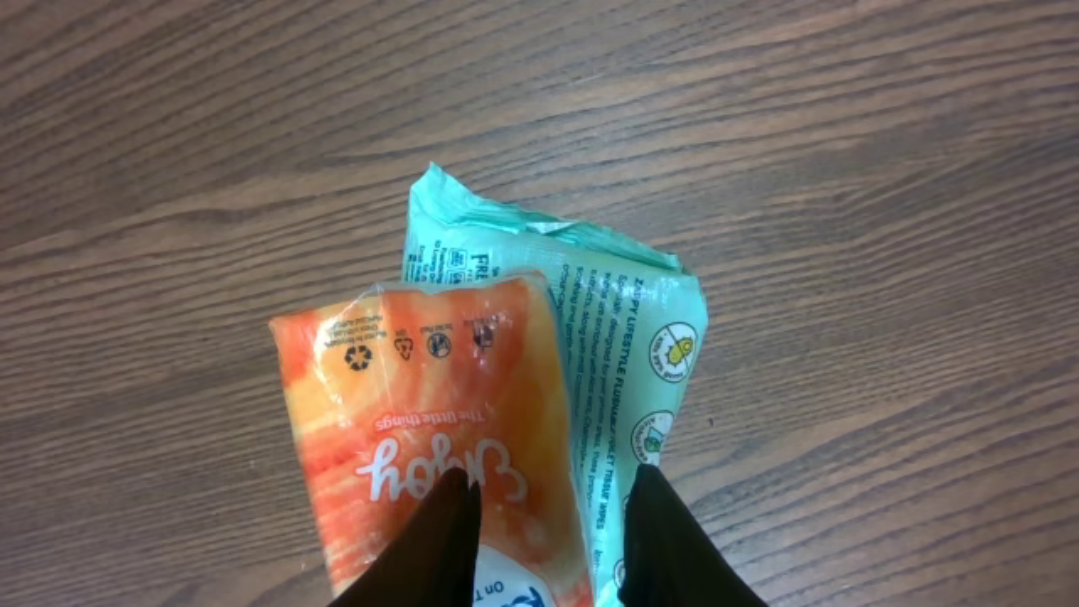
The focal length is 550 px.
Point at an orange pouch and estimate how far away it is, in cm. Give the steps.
Pixel: (422, 365)
Endpoints: (303, 466), (569, 434)
Apparent size = sqrt((569 - 303)^2 + (466 - 434)^2) = 268 px
Actual size ≈ 5.1 cm
Depth = focal length * actual size / apparent size = 550 * 5.1 / 268 = 10.5 cm
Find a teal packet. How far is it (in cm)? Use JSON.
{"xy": [631, 311], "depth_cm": 11.3}
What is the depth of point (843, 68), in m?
0.221
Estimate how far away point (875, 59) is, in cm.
22.0
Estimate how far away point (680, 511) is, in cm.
7.6
